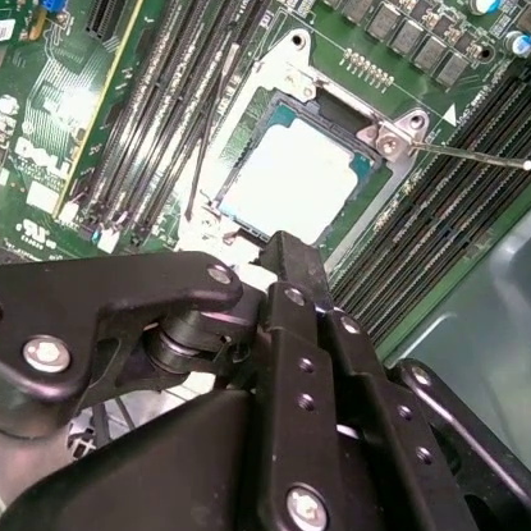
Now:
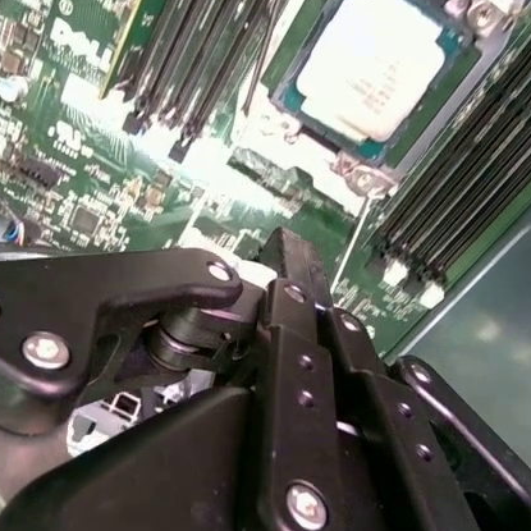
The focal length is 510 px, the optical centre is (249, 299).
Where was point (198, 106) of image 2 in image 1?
[147, 210]
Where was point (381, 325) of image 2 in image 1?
hidden
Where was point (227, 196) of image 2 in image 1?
hidden
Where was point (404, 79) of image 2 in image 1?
[325, 195]
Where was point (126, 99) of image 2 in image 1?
[81, 208]
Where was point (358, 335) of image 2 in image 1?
on the gripper
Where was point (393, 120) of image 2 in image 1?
[319, 227]
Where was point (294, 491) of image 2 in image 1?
on the gripper
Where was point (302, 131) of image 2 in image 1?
[238, 233]
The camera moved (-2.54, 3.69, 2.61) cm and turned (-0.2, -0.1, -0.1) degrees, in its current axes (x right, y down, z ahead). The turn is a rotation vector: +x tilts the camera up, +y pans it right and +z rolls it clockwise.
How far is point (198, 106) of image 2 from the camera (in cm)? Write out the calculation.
In image 1: (147, 210)
Lens distortion: small
Without the rotation = (147, 210) rotated by (0.2, 0.1, 0.1) degrees = (148, 208)
Disparity in y = 208 - 106 = 102 px
Pixels from centre = 208 - 299 = -91 px
Depth = (focal length × move down - pixels from centre × move ahead) / disparity = (510 × 3.69 - (-91) × 2.61) / 102 = (1881.9 - (-237.51)) / 102 = 2119.41 / 102 = 20.8 cm
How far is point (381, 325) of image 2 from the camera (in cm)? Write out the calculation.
In image 1: hidden, so can't triangulate
Estimated depth ≈ 25.3 cm
